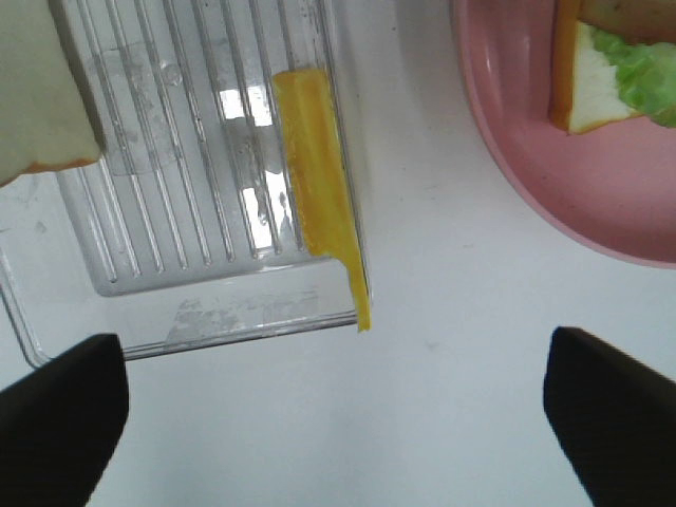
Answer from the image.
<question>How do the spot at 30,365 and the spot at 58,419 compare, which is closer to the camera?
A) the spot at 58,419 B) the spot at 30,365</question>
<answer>A</answer>
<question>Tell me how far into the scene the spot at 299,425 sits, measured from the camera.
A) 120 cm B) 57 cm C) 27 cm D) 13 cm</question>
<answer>C</answer>
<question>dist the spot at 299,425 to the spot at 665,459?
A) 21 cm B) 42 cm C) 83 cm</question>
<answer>A</answer>
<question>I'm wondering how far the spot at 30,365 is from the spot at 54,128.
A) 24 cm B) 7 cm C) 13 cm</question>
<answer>C</answer>
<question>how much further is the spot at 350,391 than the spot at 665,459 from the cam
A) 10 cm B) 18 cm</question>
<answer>B</answer>
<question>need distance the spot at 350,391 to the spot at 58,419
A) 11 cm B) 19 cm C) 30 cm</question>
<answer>B</answer>
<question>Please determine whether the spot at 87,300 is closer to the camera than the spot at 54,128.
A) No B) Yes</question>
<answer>A</answer>
